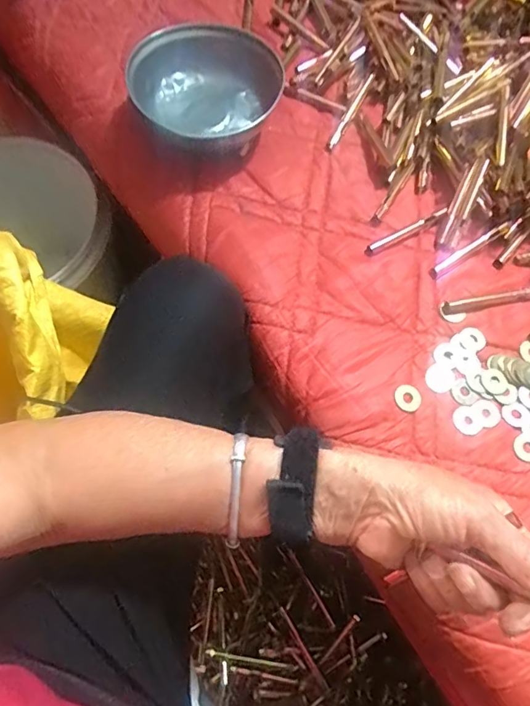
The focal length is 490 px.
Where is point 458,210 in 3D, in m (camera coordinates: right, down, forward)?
(0.179, -0.132, 0.454)

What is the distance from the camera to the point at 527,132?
46.1 cm

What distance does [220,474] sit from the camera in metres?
0.291

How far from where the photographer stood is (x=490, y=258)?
45.0cm

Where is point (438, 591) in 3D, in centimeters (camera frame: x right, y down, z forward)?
(9.9, 13.6, 27.9)

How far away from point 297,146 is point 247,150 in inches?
1.99

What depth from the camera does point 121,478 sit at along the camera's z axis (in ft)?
0.934

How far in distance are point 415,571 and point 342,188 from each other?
341 mm

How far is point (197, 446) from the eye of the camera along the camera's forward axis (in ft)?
0.986

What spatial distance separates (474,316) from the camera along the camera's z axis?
425mm

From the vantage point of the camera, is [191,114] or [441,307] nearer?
[441,307]

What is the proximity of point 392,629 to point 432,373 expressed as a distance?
1.275 feet

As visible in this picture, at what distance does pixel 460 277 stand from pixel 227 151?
0.244 metres

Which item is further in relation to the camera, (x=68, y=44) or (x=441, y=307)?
(x=68, y=44)

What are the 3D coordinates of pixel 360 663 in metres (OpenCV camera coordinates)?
(0.119, 0.385, 0.607)

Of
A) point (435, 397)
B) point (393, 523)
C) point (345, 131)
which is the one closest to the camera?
point (393, 523)

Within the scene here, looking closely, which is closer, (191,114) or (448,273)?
(448,273)

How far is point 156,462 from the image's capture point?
0.291 m

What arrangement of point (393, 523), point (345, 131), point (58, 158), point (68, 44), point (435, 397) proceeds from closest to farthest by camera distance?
1. point (393, 523)
2. point (435, 397)
3. point (345, 131)
4. point (68, 44)
5. point (58, 158)

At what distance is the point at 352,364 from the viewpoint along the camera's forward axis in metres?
0.399

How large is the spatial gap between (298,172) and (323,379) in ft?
0.689

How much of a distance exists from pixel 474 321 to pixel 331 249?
140mm

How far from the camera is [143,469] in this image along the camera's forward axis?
289 mm
